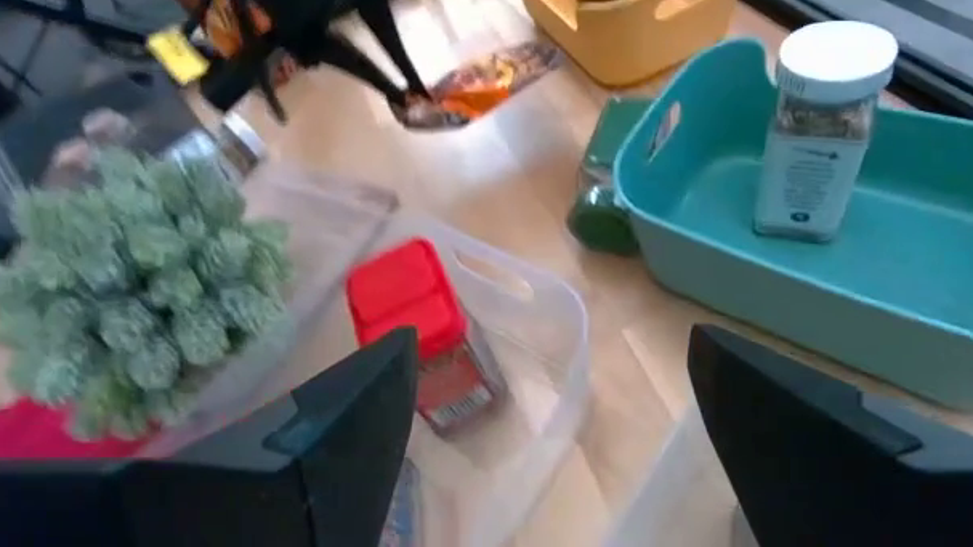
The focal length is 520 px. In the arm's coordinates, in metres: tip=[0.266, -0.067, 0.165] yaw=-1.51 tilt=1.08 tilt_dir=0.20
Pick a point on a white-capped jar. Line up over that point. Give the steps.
White-capped jar: at (816, 130)
Going straight down, the gripper lands at: (626, 530)
Gap right in the image ≈ 0.116 m
Gap up in the image ≈ 0.143 m
Image right, in the arm's axes = (cos(yaw), sin(yaw)) = (cos(-1.51), sin(-1.51)) = (0.061, -0.998)
Image up, in the arm's axes = (-sin(yaw), cos(yaw)) = (0.998, 0.061)
Move = gap right * image right + gap up * image up = 0.116 * (0.061, -0.998) + 0.143 * (0.998, 0.061) = (0.150, -0.107) m
Goal = tip + move = (0.266, -0.067) + (0.150, -0.107) = (0.416, -0.174) m
Distance to move = sqrt(0.150^2 + (-0.107)^2) = 0.184 m
Lined up before moving (within 0.02 m)? 0.184 >= 0.02, so no
